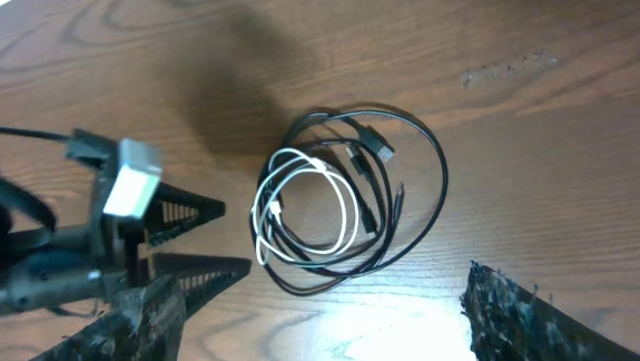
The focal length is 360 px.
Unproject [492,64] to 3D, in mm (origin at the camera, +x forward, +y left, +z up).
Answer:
(348, -166, 112)

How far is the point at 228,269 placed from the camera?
277 mm

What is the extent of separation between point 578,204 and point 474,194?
0.283ft

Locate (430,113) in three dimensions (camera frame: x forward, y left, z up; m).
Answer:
(0.368, -0.112, 0.068)

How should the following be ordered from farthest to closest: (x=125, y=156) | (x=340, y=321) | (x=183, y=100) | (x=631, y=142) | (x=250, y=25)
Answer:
(x=183, y=100) → (x=250, y=25) → (x=340, y=321) → (x=631, y=142) → (x=125, y=156)

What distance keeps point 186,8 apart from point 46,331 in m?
0.554

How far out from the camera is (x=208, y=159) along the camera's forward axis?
0.462 meters

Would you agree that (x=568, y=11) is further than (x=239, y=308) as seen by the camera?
No

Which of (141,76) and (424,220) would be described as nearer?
(424,220)

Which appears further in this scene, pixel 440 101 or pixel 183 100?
pixel 183 100

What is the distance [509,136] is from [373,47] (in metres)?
0.165

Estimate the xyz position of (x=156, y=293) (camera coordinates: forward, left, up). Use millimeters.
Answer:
(89, 41, -28)

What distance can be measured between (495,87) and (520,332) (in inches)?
12.63

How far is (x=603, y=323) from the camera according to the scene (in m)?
0.320

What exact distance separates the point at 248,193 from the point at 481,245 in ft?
0.868

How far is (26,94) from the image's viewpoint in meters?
0.586

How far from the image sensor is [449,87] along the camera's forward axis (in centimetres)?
36.2

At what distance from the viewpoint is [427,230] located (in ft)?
1.212

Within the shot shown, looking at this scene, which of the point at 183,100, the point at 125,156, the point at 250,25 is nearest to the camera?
the point at 125,156

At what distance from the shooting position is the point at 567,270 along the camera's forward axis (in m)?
0.329

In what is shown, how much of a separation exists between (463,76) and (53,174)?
1.999 ft

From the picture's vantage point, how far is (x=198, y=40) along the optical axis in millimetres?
466

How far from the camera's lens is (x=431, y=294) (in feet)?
1.213
